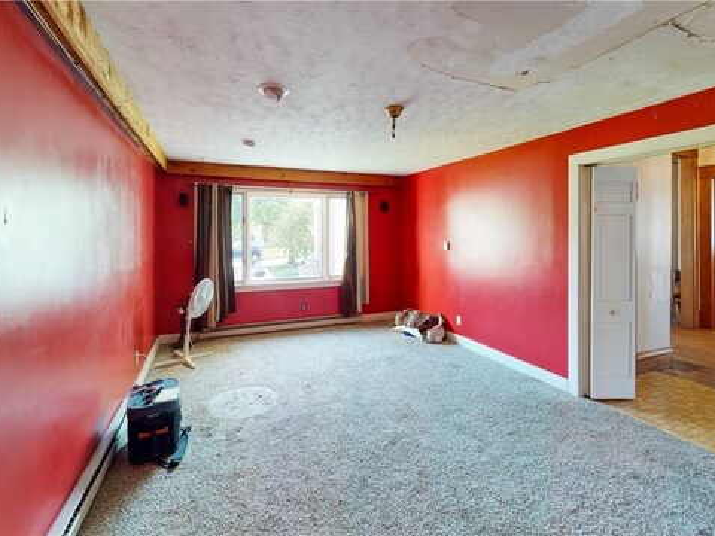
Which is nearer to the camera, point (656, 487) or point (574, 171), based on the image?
point (656, 487)

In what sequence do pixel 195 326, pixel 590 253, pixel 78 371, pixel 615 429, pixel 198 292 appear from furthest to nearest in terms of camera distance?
pixel 195 326, pixel 198 292, pixel 590 253, pixel 615 429, pixel 78 371

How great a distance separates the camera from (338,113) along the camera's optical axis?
118 inches

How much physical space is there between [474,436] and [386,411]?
27.5 inches

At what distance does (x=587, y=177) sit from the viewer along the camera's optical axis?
3.36 meters

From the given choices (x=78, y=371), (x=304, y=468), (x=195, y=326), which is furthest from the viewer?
(x=195, y=326)

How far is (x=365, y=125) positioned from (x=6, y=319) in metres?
2.81

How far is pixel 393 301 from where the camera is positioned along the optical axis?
6427 millimetres

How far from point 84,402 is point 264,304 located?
356 centimetres

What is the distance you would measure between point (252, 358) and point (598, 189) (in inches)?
152

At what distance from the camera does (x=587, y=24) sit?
178 cm

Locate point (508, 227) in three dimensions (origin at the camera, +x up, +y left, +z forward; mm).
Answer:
(449, -1653, 4179)

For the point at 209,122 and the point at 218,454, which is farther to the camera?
the point at 209,122

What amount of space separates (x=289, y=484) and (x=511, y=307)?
302 cm

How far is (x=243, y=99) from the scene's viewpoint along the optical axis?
8.73 ft

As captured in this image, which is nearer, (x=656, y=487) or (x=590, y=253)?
(x=656, y=487)

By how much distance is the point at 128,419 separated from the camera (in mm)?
2299

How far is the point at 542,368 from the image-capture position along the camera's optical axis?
3.77 metres

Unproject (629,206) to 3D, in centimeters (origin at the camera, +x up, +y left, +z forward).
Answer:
(54, -236, 334)

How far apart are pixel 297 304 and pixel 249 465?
3.55m

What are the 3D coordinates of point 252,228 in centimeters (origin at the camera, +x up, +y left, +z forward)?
(58, 155, 548)

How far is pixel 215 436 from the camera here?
8.61 feet

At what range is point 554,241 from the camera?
3.61 m
